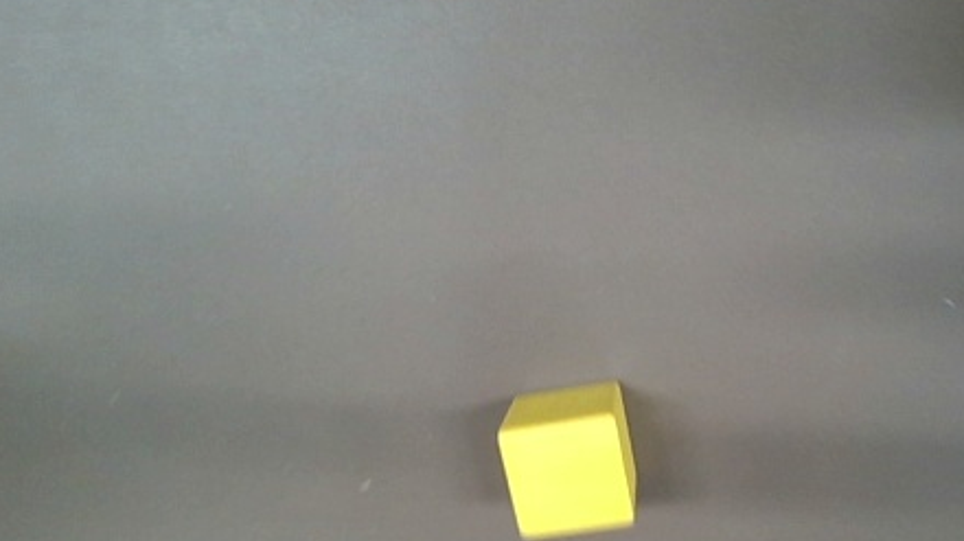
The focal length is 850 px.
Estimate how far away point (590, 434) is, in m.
0.351
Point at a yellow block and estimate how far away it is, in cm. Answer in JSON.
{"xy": [572, 463], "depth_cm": 35.5}
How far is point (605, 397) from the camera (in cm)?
37.3
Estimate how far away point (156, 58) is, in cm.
37.0
